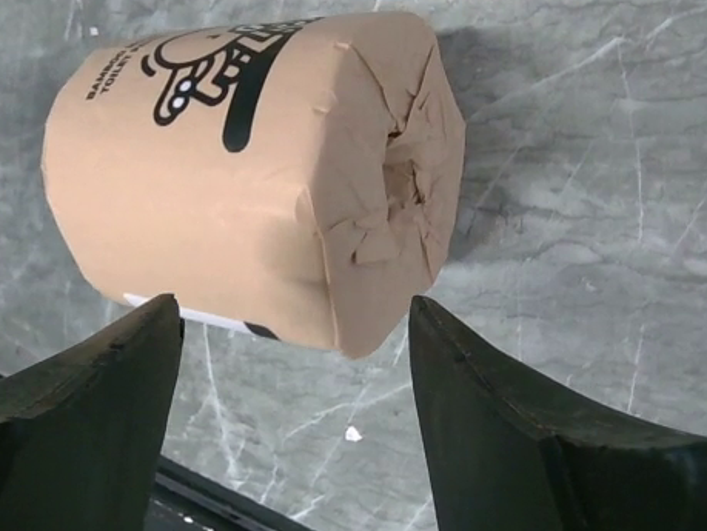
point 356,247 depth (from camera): 16 centimeters
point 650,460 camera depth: 4 centimeters
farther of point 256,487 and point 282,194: point 256,487
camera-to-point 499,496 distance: 7 centimeters
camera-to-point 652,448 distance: 4 centimeters
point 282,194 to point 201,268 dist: 4 centimeters
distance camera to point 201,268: 17 centimeters
